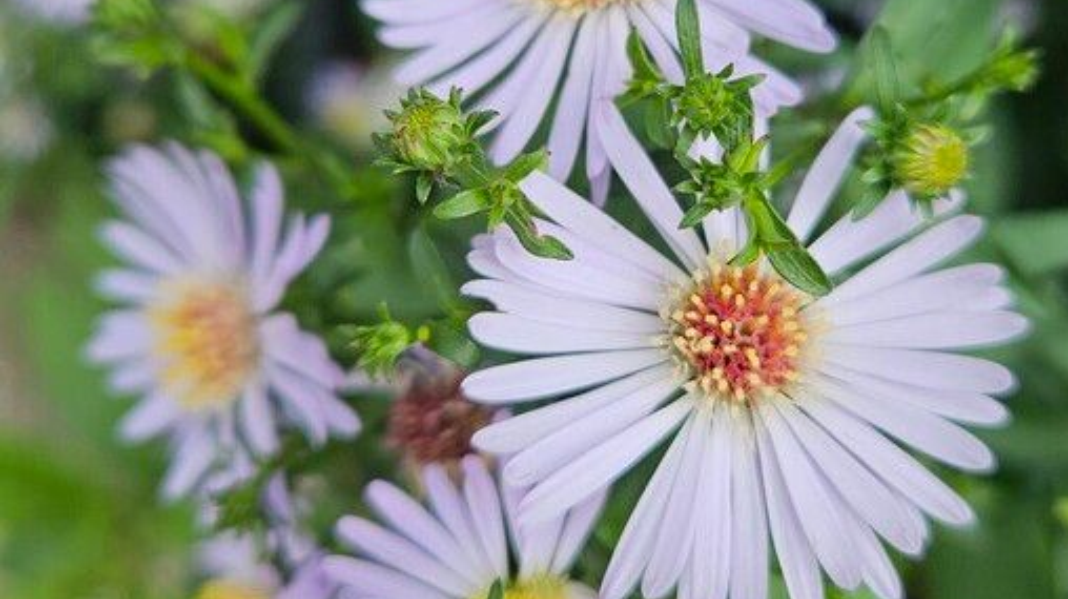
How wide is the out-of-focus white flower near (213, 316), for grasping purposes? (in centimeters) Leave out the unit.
2.2
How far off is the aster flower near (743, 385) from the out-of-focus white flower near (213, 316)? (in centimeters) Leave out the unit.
4.0
